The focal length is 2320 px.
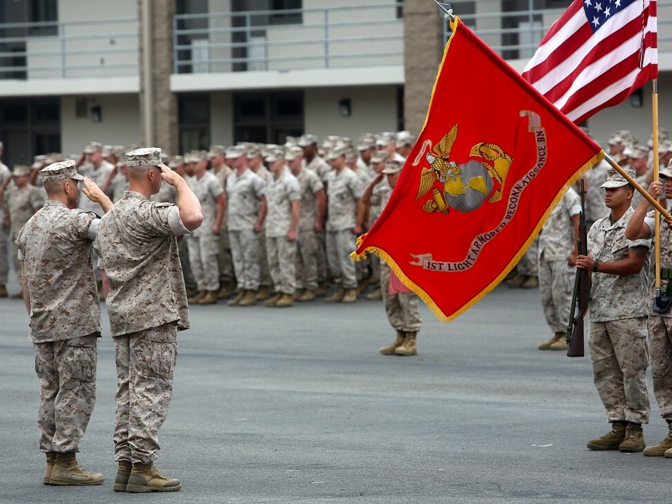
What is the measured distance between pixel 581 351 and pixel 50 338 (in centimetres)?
393

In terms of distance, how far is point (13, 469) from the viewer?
50.9 feet

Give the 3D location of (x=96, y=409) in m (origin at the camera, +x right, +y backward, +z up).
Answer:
(-2.05, -19.92, -1.35)

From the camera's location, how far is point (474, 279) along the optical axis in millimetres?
15461

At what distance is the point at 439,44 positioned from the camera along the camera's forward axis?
5421 centimetres

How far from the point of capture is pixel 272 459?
52.1ft

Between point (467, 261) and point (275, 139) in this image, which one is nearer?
point (467, 261)

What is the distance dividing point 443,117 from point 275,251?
2123cm

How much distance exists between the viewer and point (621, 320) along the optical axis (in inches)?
639

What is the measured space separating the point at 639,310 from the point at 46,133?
52.6m

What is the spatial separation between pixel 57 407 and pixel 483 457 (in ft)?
10.2

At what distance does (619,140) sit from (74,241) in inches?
885

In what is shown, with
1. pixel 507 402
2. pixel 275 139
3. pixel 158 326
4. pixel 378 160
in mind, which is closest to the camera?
pixel 158 326

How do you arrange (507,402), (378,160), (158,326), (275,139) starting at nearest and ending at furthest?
1. (158,326)
2. (507,402)
3. (378,160)
4. (275,139)

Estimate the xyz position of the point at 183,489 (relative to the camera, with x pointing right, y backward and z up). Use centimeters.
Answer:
(-94, -1424, -146)

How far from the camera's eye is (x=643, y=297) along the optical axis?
16.4 metres

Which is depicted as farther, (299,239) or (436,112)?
(299,239)

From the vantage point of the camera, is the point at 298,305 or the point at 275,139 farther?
the point at 275,139

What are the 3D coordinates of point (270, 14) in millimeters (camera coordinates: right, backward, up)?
(-1751, -62099, 6371)

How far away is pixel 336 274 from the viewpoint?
3747 centimetres

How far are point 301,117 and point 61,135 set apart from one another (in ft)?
28.4

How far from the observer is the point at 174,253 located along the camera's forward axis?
14511 millimetres

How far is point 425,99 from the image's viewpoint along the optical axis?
5409cm
